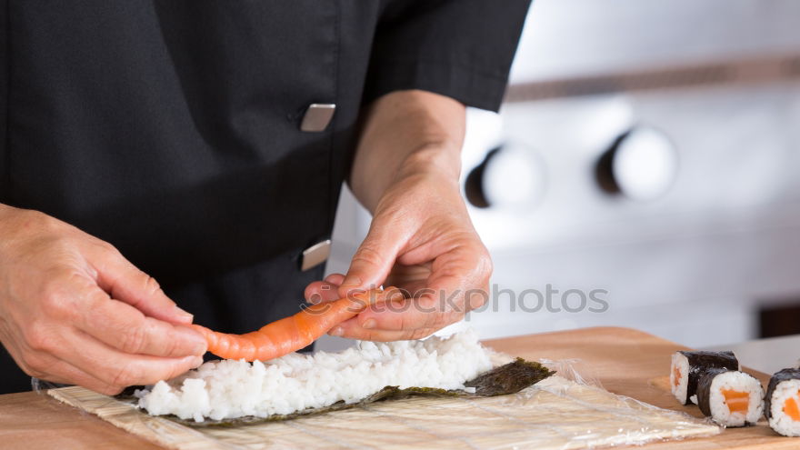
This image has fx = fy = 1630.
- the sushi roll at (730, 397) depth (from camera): 0.838 m
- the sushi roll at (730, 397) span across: 0.029 m
